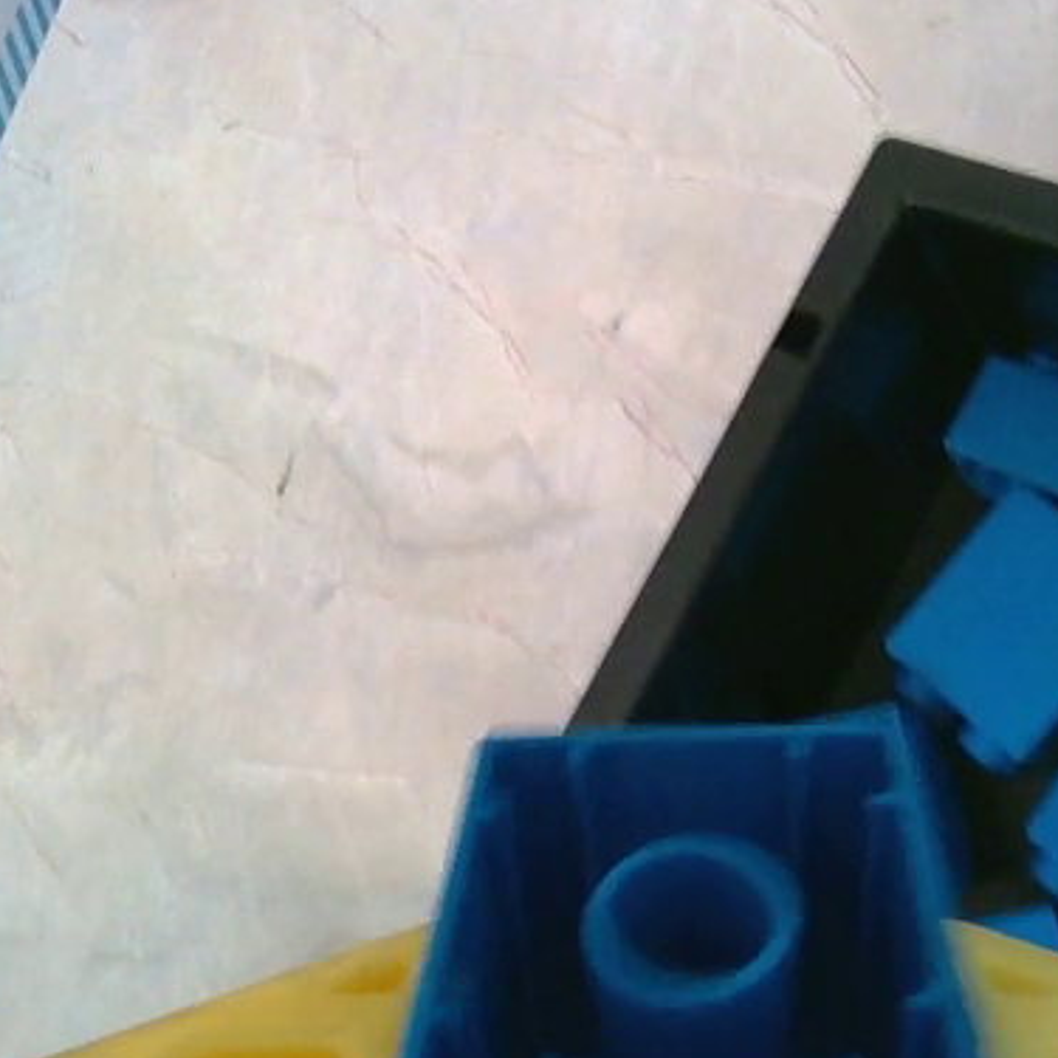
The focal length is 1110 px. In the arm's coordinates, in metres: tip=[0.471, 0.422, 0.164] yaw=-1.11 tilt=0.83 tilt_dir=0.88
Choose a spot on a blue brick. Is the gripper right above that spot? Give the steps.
Blue brick: pixel (692, 1011)
Spot straight below the gripper: (695, 977)
Error right in the image ≈ 0.010 m
Error up in the image ≈ 0.000 m
Image right, in the arm's axes = (cos(yaw), sin(yaw)) = (cos(-1.11), sin(-1.11)) = (0.445, -0.896)
Image up, in the arm's axes = (-sin(yaw), cos(yaw)) = (0.896, 0.445)
Move = error right × image right + error up × image up = 0.010 × (0.445, -0.896) + 0.000 × (0.896, 0.445) = (0.004, -0.009) m
New position = tip + move = (0.471, 0.422) + (0.004, -0.009) = (0.475, 0.413) m
Length of the move = √(0.004² + (-0.009)²) = 0.010 m
Lined up (within 0.02 m)? 0.010 < 0.02, so yes
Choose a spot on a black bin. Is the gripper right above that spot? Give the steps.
Black bin: pixel (749, 543)
Spot straight below the gripper: (695, 977)
Error right in the image ≈ -0.020 m (as if seen from straight overhead; perspective puts the point's pixel right of the landing spot)
Error up in the image ≈ 0.060 m
Image right, in the arm's axes = (cos(yaw), sin(yaw)) = (cos(-1.11), sin(-1.11)) = (0.445, -0.896)
Image up, in the arm's axes = (-sin(yaw), cos(yaw)) = (0.896, 0.445)
Move = error right × image right + error up × image up = -0.020 × (0.445, -0.896) + 0.060 × (0.896, 0.445) = (0.045, 0.045) m
New position = tip + move = (0.471, 0.422) + (0.045, 0.045) = (0.516, 0.467) m
Length of the move = √(0.045² + 0.045²) = 0.064 m
Lined up (within 0.02 m)? 0.064 ≥ 0.02, so no
